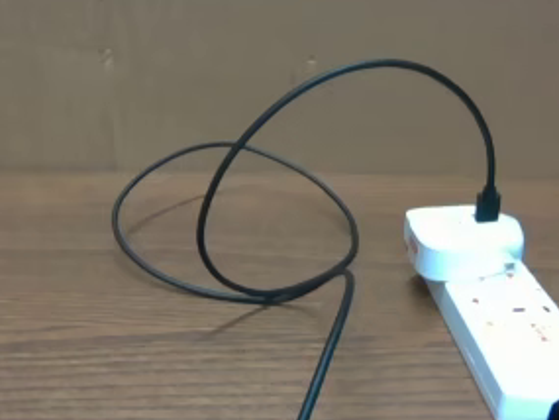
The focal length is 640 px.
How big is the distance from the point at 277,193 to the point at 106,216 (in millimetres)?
156

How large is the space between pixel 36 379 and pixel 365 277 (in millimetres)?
233

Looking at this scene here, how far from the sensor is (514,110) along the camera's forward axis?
599 millimetres

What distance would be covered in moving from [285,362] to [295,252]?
5.00 inches

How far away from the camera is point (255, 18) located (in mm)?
566

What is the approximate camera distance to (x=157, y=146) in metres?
0.63

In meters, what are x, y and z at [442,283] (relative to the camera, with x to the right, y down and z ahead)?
(0.105, 0.048, 0.425)

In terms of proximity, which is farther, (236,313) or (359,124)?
(359,124)

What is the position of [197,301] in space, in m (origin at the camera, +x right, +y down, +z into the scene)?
(-0.057, 0.062, 0.435)

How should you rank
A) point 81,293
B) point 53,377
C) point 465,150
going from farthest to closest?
point 465,150 > point 81,293 > point 53,377

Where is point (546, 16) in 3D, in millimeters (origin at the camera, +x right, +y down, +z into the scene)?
(228, -166, 559)

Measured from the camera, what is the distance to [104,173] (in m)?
0.63

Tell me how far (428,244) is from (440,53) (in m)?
0.23

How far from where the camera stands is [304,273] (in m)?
0.47

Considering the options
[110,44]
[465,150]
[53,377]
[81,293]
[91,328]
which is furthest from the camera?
[465,150]

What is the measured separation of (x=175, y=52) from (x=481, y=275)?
0.34m

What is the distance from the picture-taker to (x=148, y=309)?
1.403 ft

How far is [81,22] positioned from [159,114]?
11.1 centimetres

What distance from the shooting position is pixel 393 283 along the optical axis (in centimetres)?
45.9

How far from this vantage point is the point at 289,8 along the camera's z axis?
561 mm

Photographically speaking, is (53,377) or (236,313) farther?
(236,313)

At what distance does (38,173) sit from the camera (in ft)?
2.05

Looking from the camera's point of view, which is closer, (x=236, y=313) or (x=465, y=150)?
(x=236, y=313)
